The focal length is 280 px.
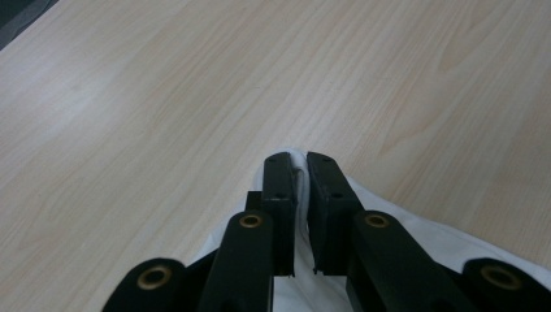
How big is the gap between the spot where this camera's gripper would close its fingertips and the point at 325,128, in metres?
0.104

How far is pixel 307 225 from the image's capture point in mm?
98

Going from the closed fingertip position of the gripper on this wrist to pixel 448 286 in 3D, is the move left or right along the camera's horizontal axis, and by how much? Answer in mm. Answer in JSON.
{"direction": "right", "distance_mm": 21}

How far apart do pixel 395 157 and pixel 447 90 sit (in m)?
0.070

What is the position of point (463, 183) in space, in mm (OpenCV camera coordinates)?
(127, 19, 187)

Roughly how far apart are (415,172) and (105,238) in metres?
0.220

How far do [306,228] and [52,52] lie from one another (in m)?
0.296

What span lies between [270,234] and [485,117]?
209 mm

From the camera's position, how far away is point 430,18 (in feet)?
0.772

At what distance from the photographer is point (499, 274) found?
0.188 feet

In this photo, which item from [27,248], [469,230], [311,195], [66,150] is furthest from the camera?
[66,150]

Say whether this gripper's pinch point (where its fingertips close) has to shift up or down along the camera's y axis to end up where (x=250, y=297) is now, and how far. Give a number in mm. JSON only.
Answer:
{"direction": "down", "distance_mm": 19}

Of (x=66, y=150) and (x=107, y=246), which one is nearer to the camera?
(x=107, y=246)

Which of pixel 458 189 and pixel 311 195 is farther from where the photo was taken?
pixel 458 189

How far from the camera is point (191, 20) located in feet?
0.847

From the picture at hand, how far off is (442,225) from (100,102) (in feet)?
0.902

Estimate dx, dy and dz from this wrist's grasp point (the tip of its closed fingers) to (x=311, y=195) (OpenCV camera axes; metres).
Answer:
(0.002, 0.007, -0.018)

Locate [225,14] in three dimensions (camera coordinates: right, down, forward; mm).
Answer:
(-44, -129, 257)

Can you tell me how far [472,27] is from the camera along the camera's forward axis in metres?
0.229

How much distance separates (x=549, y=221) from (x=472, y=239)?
1.95 inches

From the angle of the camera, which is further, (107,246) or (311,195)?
(107,246)

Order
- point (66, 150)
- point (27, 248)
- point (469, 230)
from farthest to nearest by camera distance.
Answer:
point (66, 150), point (27, 248), point (469, 230)

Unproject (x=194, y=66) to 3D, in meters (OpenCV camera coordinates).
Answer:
(-0.068, -0.076, 0.239)

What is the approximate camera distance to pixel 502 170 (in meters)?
0.188

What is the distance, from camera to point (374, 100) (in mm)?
214

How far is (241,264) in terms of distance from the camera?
58 millimetres

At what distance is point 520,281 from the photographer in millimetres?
54
